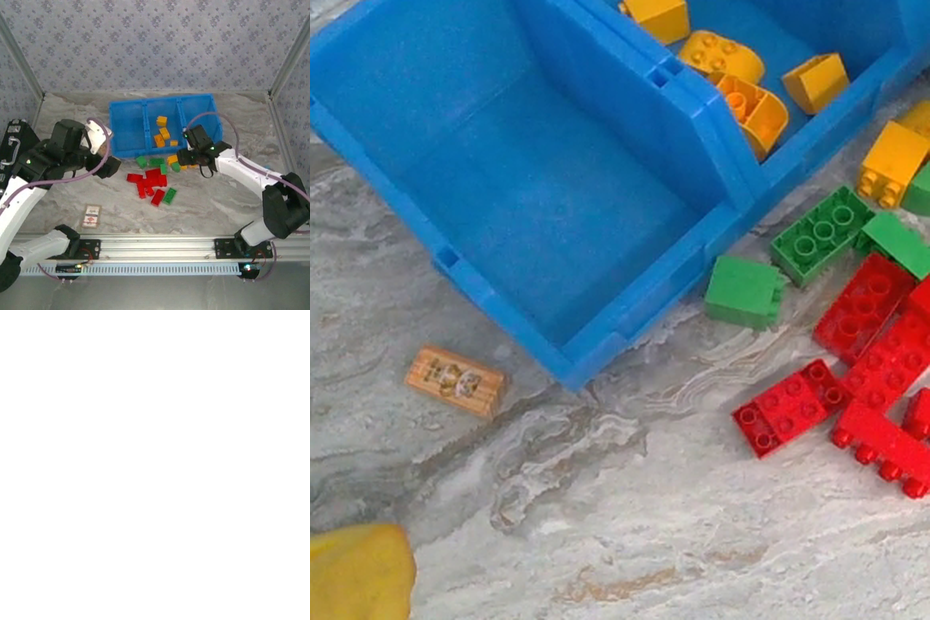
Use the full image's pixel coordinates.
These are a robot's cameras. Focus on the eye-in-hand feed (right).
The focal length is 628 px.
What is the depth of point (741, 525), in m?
0.363
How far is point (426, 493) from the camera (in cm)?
38.1
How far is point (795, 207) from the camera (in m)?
0.425
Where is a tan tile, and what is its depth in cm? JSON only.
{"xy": [457, 383], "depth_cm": 38.7}
